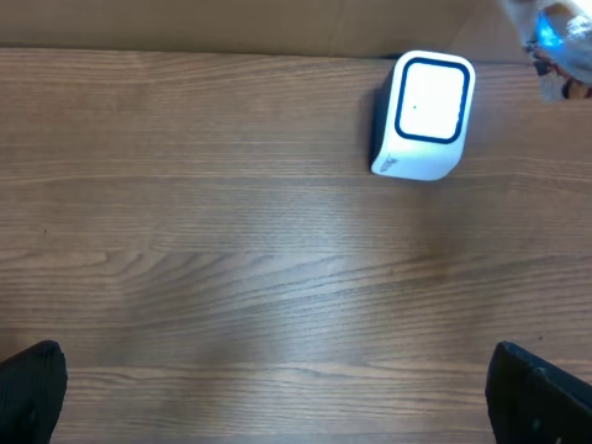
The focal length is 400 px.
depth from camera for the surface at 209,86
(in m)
0.492
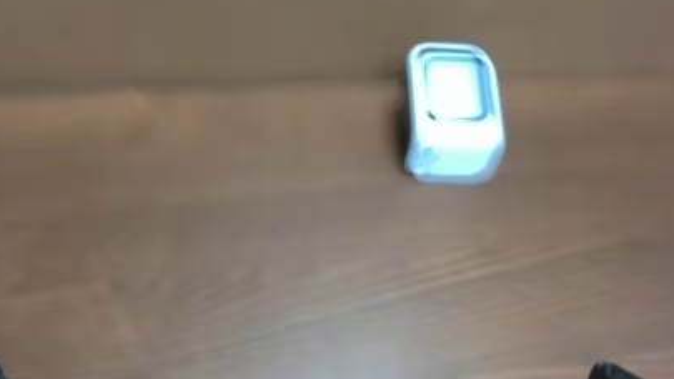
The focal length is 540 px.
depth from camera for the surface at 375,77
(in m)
0.689
